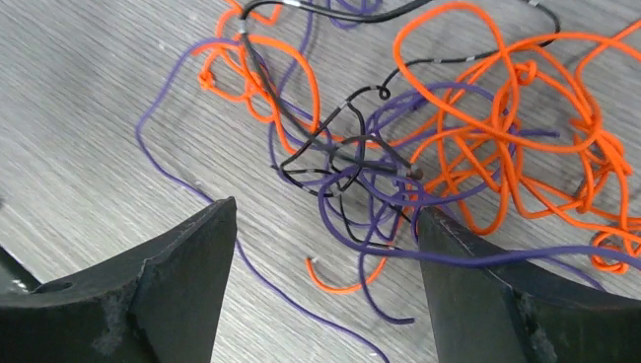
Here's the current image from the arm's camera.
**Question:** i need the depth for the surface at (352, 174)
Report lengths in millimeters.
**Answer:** 177 mm

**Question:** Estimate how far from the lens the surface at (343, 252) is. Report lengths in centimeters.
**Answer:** 18.9 cm

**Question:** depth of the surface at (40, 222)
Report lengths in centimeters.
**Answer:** 26.4 cm

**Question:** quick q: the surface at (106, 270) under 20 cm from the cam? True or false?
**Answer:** True

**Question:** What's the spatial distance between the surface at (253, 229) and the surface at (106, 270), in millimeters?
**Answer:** 118 mm

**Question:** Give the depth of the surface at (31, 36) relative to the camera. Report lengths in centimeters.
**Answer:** 24.1 cm

